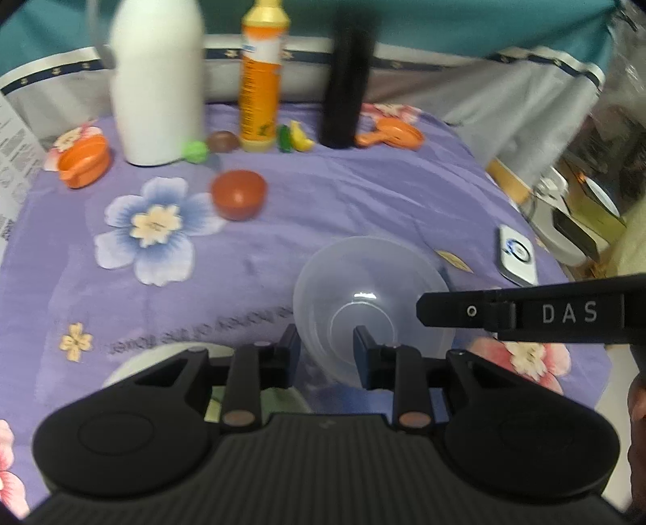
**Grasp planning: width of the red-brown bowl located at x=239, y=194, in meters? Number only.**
0.062

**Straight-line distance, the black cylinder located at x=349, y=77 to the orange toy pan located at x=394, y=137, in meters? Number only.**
0.175

